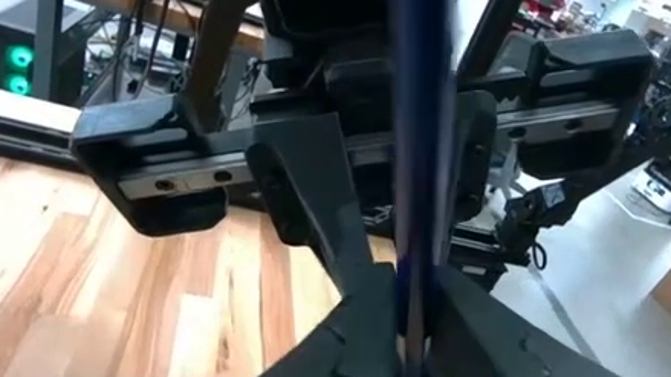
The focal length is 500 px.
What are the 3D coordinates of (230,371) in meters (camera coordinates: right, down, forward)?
(-0.108, 0.190, 0.516)

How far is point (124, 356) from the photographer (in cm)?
49.3

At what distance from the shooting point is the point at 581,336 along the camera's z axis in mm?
2285

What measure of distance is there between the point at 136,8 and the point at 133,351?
134.2cm

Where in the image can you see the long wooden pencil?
(416, 153)

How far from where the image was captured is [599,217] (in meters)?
3.78

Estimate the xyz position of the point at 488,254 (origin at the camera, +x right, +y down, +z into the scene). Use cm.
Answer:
(27.8, 11.9, 87.8)

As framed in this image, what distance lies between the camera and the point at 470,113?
0.17m

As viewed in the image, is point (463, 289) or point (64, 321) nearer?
point (463, 289)

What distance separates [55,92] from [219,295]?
1.65 meters

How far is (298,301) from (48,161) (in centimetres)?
39.7

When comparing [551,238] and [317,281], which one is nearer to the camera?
[317,281]

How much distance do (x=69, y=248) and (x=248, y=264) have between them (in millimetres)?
208

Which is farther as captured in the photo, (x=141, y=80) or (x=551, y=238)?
(x=551, y=238)

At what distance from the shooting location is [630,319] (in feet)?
8.43

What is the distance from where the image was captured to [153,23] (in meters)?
1.61

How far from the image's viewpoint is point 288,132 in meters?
0.18

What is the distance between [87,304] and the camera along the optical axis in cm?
53.3
